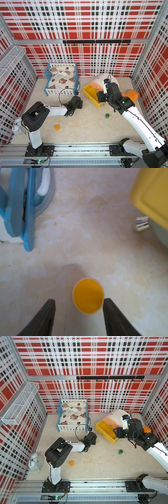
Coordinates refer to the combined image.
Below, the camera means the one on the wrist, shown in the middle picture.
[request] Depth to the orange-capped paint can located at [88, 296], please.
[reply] ~0.096 meters
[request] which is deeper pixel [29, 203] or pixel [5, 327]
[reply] pixel [29, 203]
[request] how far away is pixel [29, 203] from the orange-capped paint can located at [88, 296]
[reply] ~0.142 meters
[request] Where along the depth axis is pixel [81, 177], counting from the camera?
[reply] ~0.211 meters
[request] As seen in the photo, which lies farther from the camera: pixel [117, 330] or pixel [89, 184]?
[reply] pixel [89, 184]
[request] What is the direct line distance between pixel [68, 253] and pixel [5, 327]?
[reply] ~0.109 meters
